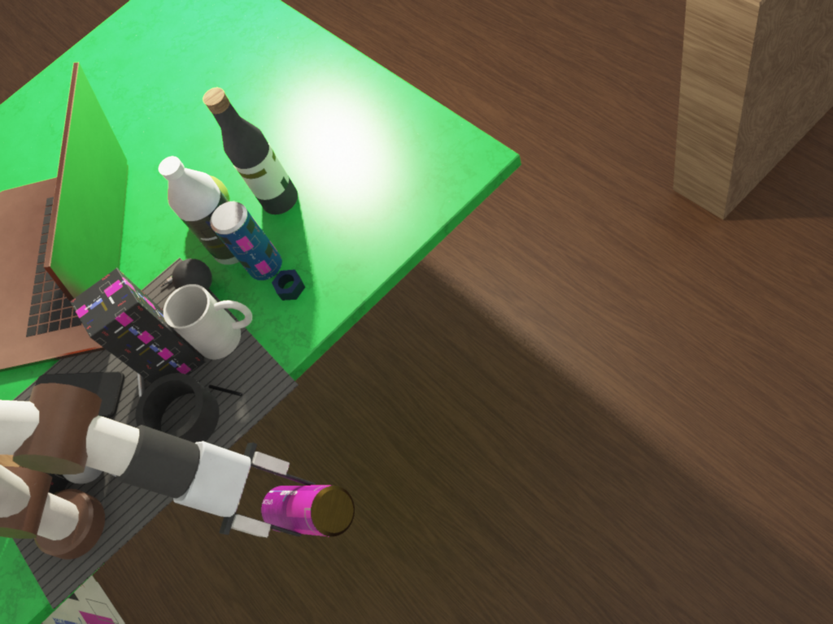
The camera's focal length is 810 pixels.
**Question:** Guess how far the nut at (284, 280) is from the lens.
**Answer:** The camera is 1.17 m from the nut at (284, 280).

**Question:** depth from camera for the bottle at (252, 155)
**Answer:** Its depth is about 1.13 m.

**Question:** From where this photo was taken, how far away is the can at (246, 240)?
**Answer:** About 1.10 m.

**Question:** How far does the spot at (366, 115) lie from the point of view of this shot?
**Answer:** Around 1.30 m.

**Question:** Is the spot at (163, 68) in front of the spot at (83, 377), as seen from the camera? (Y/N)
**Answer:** N.

